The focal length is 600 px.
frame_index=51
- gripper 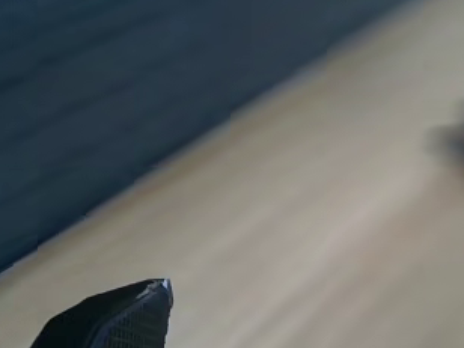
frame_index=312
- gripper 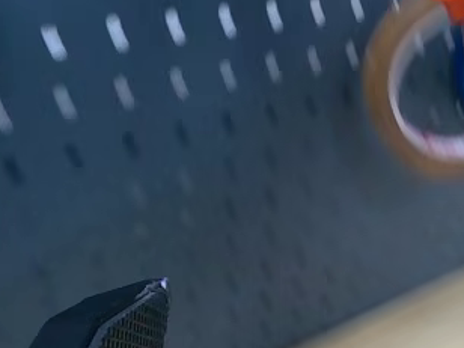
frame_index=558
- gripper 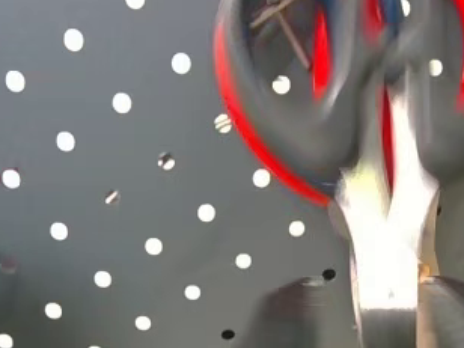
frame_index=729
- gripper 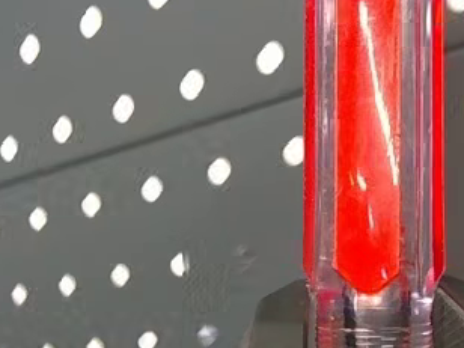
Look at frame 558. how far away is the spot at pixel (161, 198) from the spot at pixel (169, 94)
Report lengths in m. My estimate is 0.036 metres.
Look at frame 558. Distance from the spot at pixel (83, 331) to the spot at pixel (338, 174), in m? Just about 0.159 metres.
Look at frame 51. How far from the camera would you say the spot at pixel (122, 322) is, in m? Estimated at 0.084 metres.
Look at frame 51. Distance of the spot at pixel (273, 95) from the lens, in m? Around 0.350 metres.
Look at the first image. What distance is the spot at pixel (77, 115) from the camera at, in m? It's 0.268 metres away.
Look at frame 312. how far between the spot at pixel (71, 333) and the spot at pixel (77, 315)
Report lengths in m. Just about 0.005 metres.
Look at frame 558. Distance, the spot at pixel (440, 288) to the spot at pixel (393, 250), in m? I get 0.014 metres.
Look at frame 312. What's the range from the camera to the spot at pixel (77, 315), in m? Approximately 0.083 metres.
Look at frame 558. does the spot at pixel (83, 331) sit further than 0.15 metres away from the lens Yep.
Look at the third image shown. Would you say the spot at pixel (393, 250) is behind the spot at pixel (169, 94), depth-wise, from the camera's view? Nope.
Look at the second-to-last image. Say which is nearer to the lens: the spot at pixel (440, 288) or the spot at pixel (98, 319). Looks like the spot at pixel (440, 288).
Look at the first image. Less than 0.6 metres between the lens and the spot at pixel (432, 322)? Yep.
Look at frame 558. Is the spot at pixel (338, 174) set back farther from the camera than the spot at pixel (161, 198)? Nope.
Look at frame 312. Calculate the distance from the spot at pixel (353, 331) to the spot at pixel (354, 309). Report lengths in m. Close to 0.016 metres.
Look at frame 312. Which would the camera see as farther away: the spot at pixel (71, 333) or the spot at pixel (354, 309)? The spot at pixel (354, 309), by depth.
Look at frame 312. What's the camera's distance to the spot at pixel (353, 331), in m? I'd estimate 0.383 metres.
